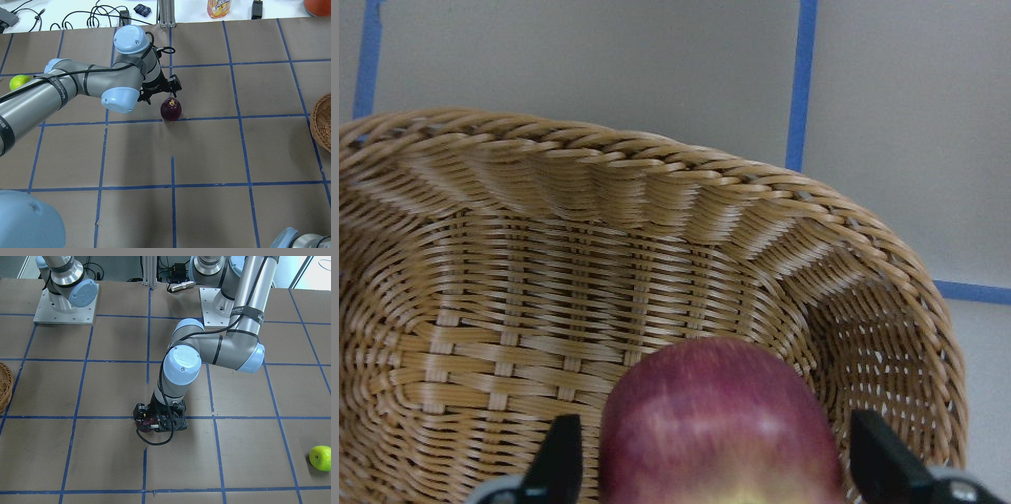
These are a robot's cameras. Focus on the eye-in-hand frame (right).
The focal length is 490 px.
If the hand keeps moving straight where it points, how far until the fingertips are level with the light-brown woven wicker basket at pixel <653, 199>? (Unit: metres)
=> 0.077
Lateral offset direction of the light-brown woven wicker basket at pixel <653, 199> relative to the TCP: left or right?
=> left
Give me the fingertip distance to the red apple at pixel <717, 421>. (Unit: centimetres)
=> 2.5
